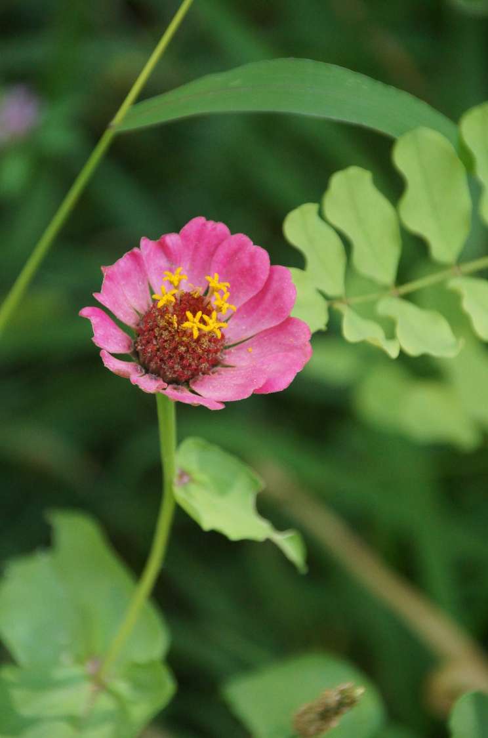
From where the picture was taken, the curved flower stem at 158,535 is about 29.0 cm away.
From where the picture was taken, the pink flower at 201,317 is about 28.0 cm away.
From where the picture was taken, the spot at 216,347 is about 27.7 cm away.
From where the picture was taken, the flower disc florets is about 26.7 cm away.
From where the picture was taken, the spot at 408,126 is about 29.1 cm away.
From where the picture was taken, the spot at 199,374 is about 27.1 cm away.
The estimated depth of the spot at 123,594 from the camera is 35.3 cm.
